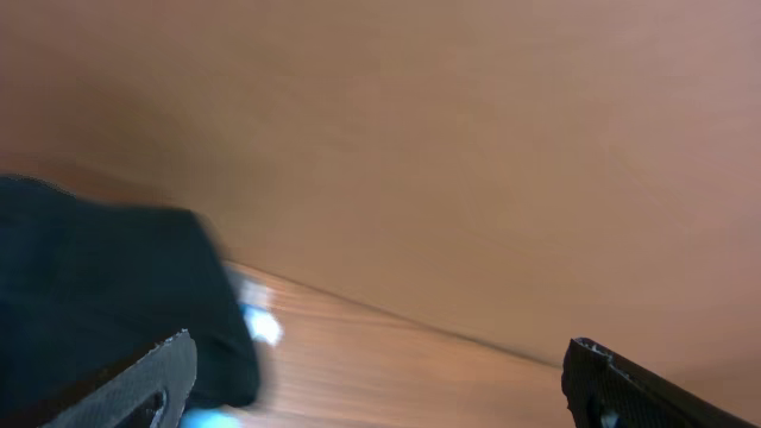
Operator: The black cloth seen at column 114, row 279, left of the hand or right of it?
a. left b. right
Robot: a. left
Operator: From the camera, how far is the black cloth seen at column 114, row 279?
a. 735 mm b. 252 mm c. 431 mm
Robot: b. 252 mm
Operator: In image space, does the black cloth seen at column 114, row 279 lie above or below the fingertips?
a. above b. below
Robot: a. above
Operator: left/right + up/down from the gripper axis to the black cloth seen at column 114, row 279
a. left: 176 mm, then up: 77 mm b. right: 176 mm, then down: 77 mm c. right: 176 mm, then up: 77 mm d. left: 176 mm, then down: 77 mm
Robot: d. left: 176 mm, then down: 77 mm
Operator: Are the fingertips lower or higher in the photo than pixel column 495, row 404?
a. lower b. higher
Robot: b. higher
